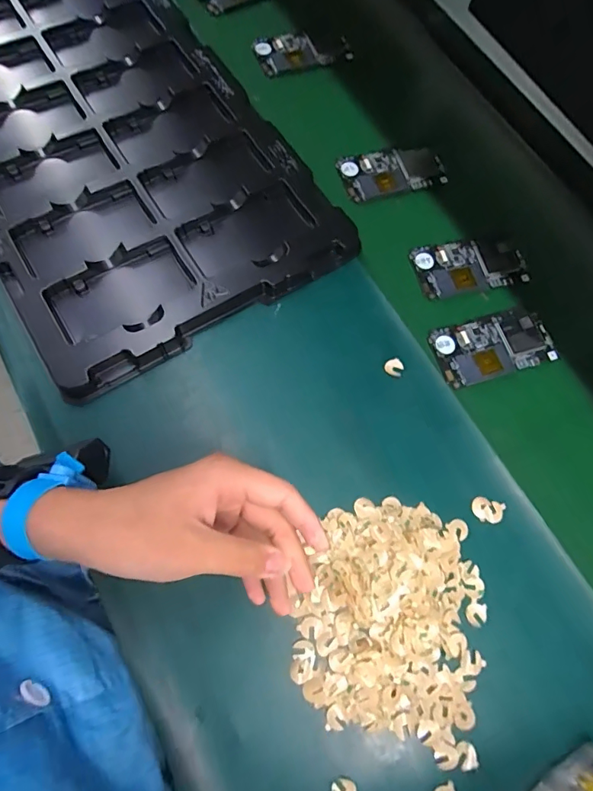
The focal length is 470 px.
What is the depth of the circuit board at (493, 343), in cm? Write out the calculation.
Edges: (436, 362), (546, 330)
Actual size ~ 11.7 cm
Size in pixels = sqrt((546 - 436)**2 + (362 - 330)**2) = 115 px
Depth = focal length * actual size / size in pixels = 470 * 11.7 / 115 = 47.8 cm
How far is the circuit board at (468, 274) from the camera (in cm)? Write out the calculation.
Edges: (416, 276), (521, 255)
Actual size ~ 11.8 cm
Size in pixels = sqrt((521 - 416)**2 + (276 - 255)**2) = 107 px
Depth = focal length * actual size / size in pixels = 470 * 11.8 / 107 = 51.8 cm
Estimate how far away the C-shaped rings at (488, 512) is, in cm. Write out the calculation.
Edges: (470, 505), (503, 516)
Actual size ~ 3.1 cm
Size in pixels = sqrt((503 - 470)**2 + (516 - 505)**2) = 35 px
Depth = focal length * actual size / size in pixels = 470 * 3.1 / 35 = 41.6 cm
